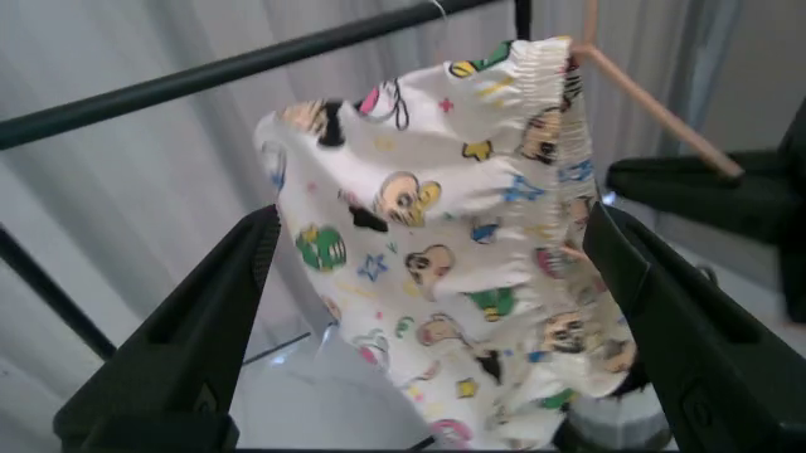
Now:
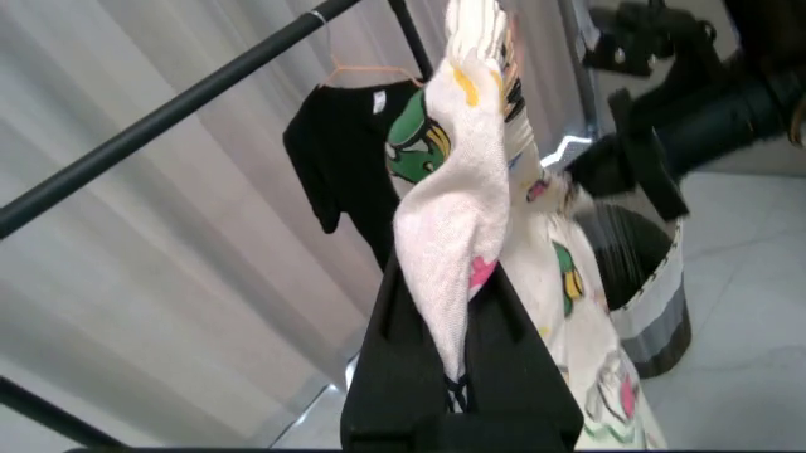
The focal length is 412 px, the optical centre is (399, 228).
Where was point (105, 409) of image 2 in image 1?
[109, 282]
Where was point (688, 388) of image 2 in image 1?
out of view
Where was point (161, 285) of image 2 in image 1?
[195, 191]
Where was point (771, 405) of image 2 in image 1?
out of view
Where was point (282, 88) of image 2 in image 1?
[374, 45]
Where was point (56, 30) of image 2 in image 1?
out of view
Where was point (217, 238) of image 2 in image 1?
[260, 166]
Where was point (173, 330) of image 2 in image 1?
[191, 235]
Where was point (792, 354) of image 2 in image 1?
out of view
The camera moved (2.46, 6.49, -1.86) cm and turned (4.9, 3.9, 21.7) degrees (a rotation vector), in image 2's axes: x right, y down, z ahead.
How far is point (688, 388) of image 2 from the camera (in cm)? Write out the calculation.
Same point in image 1: out of view, so can't triangulate
Depth ≈ 103.6 cm
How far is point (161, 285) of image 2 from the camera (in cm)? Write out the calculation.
Same point in image 1: (195, 191)
Lens distortion: small
Without the rotation = (195, 191) rotated by (-4.9, -3.9, -21.7) degrees = (166, 311)
Disparity in y = 311 - 285 = 26 px
Pixels from centre = 311 - 228 = 83 px
Depth = (focal length × move down - pixels from centre × move ahead) / disparity = (412 × 6.49 - 83 × (-1.86)) / 26 = (2673.88 - (-154.38)) / 26 = 2828.26 / 26 = 108.8 cm
